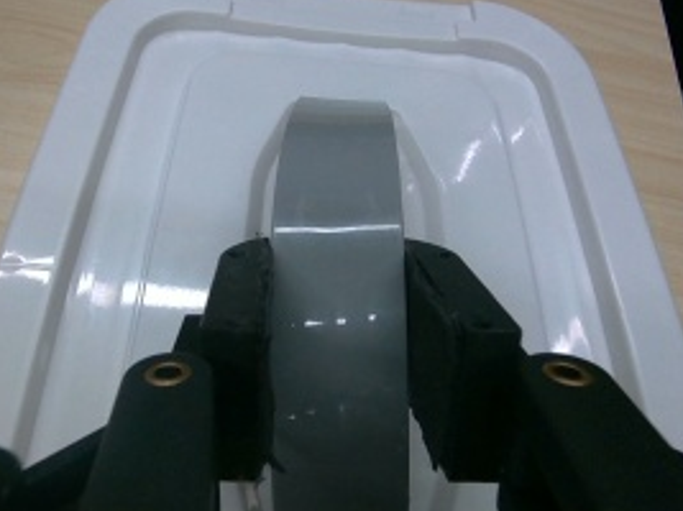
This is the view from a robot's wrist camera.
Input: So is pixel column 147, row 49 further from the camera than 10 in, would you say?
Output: No.
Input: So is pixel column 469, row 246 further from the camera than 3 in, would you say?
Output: Yes.
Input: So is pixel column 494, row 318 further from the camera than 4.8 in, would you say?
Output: No.
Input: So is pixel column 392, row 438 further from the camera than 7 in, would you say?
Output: No.
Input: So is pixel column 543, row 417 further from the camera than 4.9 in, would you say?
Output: No.
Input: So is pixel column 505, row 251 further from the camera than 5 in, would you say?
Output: Yes.
